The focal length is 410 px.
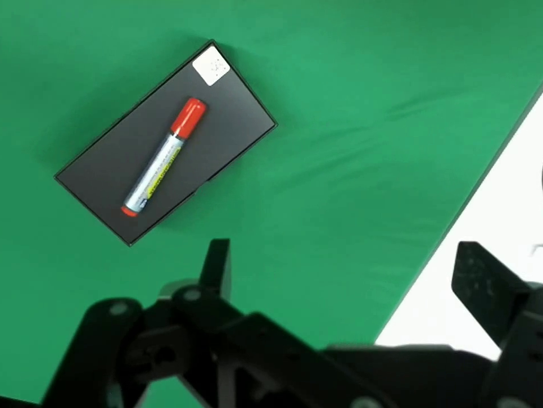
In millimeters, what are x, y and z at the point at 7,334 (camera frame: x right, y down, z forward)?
(-338, 166, 527)

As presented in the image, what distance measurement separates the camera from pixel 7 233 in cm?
48.1

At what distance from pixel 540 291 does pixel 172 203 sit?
34.9 cm

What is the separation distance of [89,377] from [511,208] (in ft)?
2.079

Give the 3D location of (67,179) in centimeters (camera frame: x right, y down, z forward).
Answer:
(-19.8, -2.3, 40.0)

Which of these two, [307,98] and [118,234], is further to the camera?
[307,98]

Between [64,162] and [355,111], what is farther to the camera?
[355,111]

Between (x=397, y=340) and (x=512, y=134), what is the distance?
1.127ft

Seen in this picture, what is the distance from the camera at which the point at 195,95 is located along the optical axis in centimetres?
39.1

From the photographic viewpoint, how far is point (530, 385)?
0.244 feet

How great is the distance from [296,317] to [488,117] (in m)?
0.370

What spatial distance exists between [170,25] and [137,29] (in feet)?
0.111

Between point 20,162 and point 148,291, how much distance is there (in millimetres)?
215

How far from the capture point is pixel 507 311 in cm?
12.6

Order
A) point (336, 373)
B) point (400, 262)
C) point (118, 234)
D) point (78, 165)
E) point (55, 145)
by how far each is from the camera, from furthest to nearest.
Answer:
point (400, 262) > point (55, 145) > point (118, 234) > point (78, 165) > point (336, 373)

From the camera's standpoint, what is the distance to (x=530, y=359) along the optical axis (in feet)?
0.275

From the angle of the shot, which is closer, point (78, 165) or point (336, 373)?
point (336, 373)

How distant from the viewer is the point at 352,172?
529mm

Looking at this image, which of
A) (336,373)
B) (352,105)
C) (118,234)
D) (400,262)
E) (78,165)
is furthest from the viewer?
(400,262)

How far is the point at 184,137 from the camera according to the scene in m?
0.385

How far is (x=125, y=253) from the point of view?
0.515m

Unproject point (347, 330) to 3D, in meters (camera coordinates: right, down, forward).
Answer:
(0.113, 0.188, 0.618)

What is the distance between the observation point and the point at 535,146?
1.844ft
